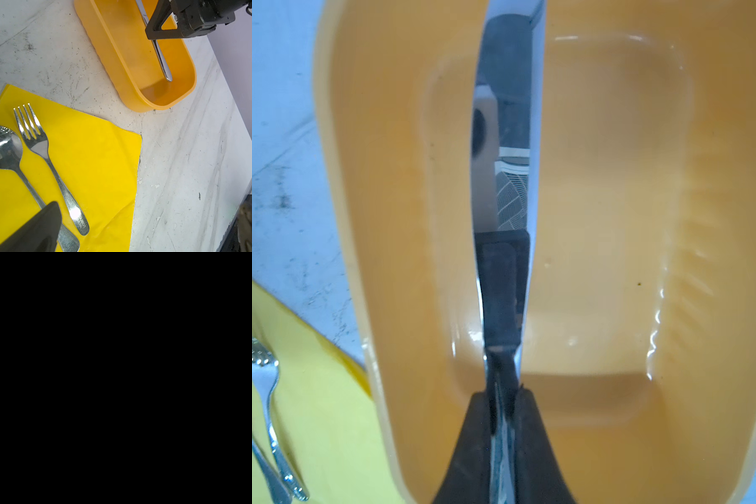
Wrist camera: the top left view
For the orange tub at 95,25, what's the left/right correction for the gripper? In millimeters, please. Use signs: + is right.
-78
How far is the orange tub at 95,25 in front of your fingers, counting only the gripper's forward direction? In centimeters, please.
22.3
